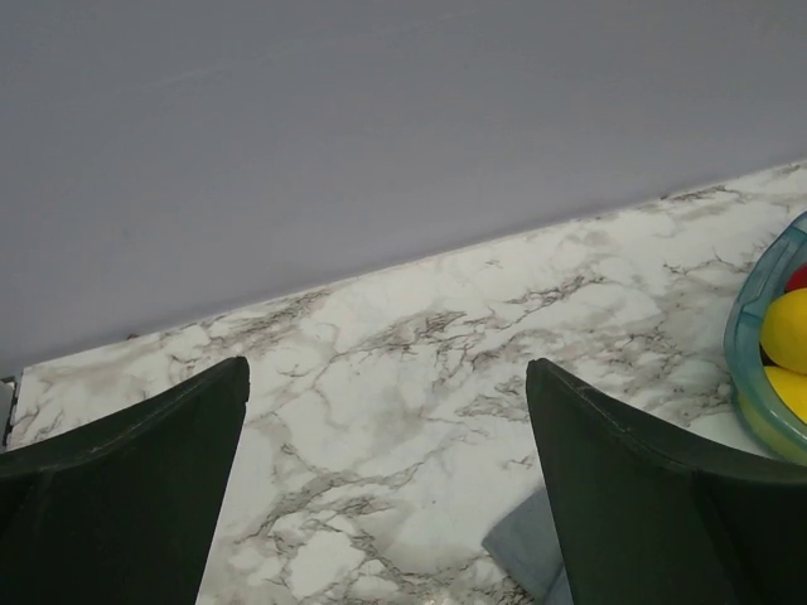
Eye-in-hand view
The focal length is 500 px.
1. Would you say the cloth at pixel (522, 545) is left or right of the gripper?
Right
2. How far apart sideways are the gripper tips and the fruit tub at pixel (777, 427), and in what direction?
263 millimeters to the right
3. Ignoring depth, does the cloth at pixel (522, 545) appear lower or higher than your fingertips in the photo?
Lower
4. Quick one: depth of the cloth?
Around 357 millimeters
